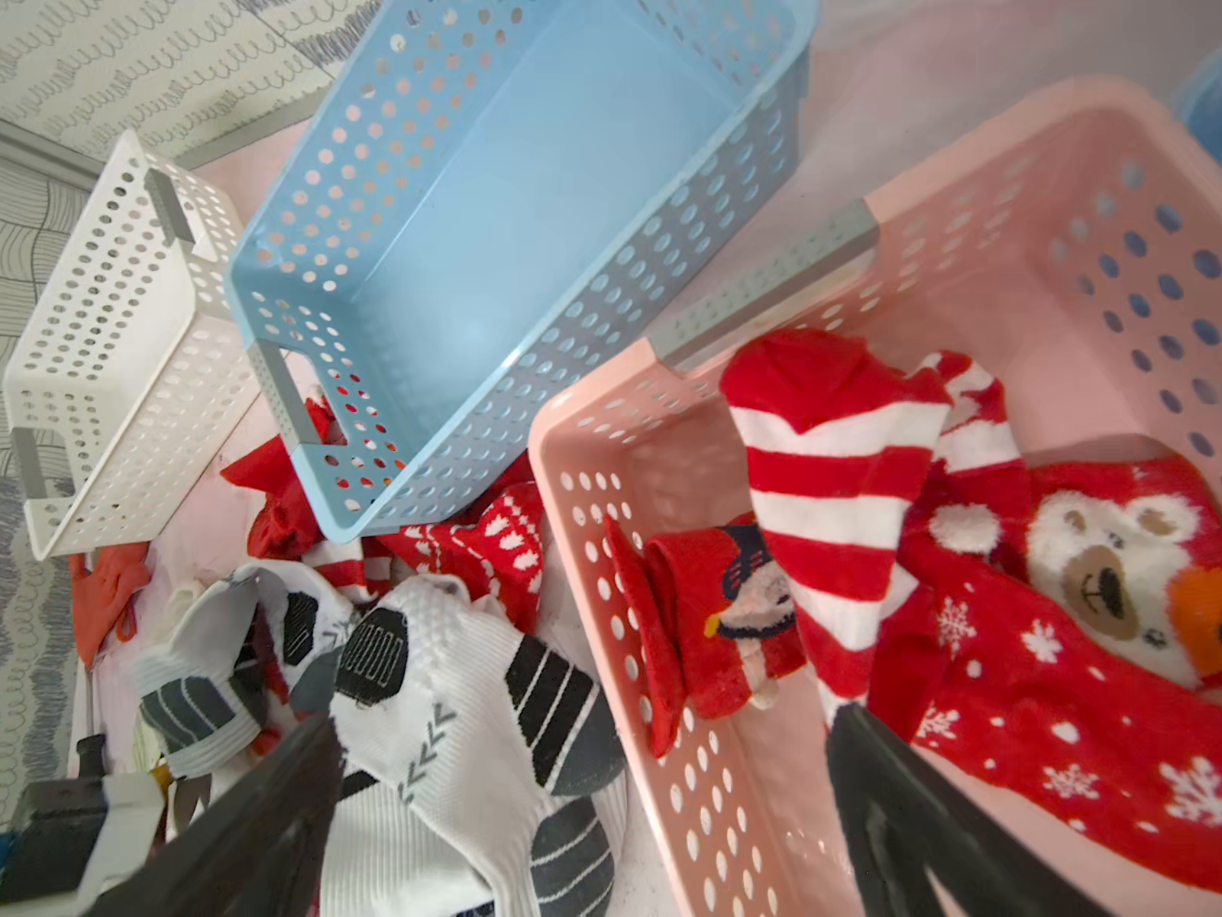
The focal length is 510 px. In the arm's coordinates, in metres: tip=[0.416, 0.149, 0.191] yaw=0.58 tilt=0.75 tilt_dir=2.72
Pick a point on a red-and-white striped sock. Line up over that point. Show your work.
Red-and-white striped sock: pixel (836, 422)
Where the gripper would land: (719, 630)
Error right in the picture: about 0.046 m
Error up in the picture: about 0.070 m
Picture right, in the arm's axes = (cos(yaw), sin(yaw)) = (cos(0.58), sin(0.58)) = (0.836, 0.548)
Picture up, in the arm's axes = (-sin(yaw), cos(yaw)) = (-0.548, 0.836)
Move = error right * picture right + error up * picture up = 0.046 * (0.836, 0.548) + 0.070 * (-0.548, 0.836) = (0.000, 0.084) m
Target = tip + move = (0.416, 0.149) + (0.000, 0.084) = (0.416, 0.233) m
Length of the move = sqrt(0.000^2 + 0.084^2) = 0.084 m
Lined up to begin with (within 0.02 m)? 0.084 >= 0.02, so no
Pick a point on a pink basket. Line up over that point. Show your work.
Pink basket: pixel (1070, 250)
Where the gripper would land: (719, 630)
Error right in the picture: about 0.123 m
Error up in the picture: about 0.129 m
Picture right, in the arm's axes = (cos(yaw), sin(yaw)) = (cos(0.58), sin(0.58)) = (0.836, 0.548)
Picture up, in the arm's axes = (-sin(yaw), cos(yaw)) = (-0.548, 0.836)
Move = error right * picture right + error up * picture up = 0.123 * (0.836, 0.548) + 0.129 * (-0.548, 0.836) = (0.032, 0.175) m
Target = tip + move = (0.416, 0.149) + (0.032, 0.175) = (0.448, 0.324) m
Length of the move = sqrt(0.032^2 + 0.175^2) = 0.178 m
Lined up to begin with (within 0.02 m)? 0.178 >= 0.02, so no
